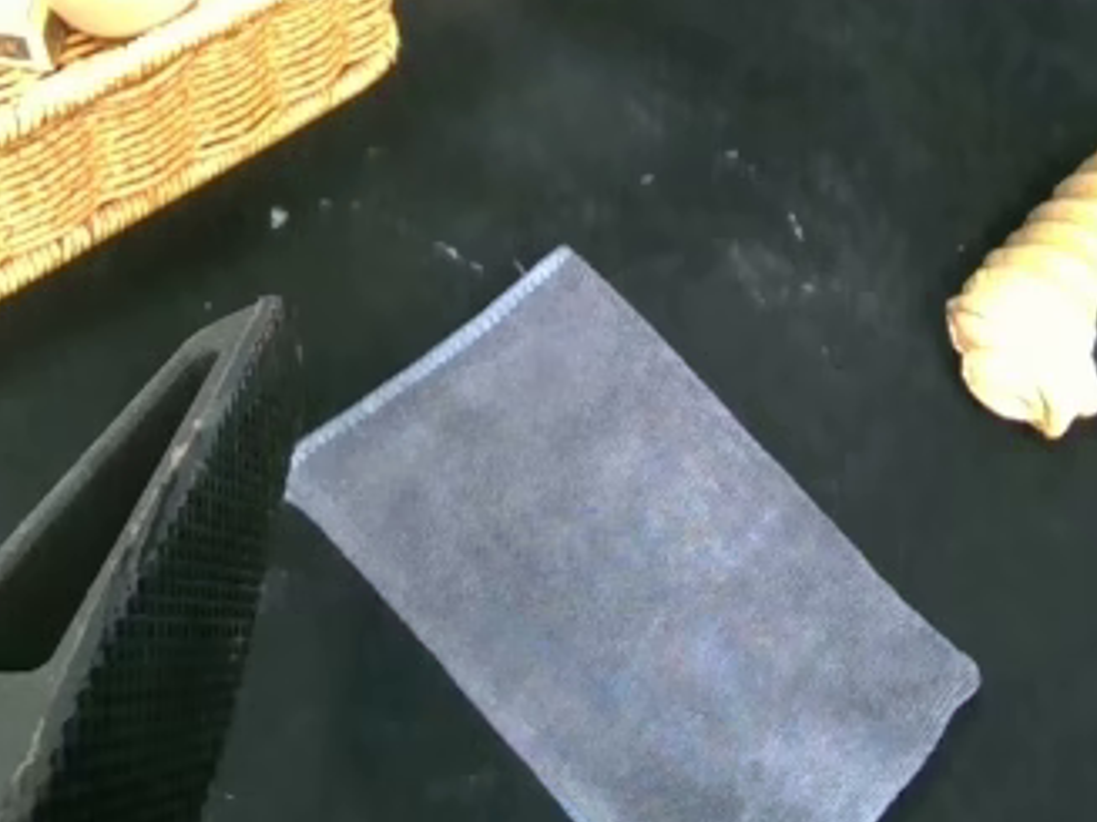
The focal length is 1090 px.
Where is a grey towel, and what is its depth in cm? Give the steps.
Pixel: (632, 595)
Opposite edges: (498, 732), (778, 463)
Apparent size = sqrt((778 - 498)**2 + (732 - 463)**2) = 388 px
Actual size ~ 11.3 cm
Depth = focal length * actual size / apparent size = 1090 * 11.3 / 388 = 31.7 cm
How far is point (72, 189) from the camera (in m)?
0.299
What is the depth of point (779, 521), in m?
0.321
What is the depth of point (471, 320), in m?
0.338
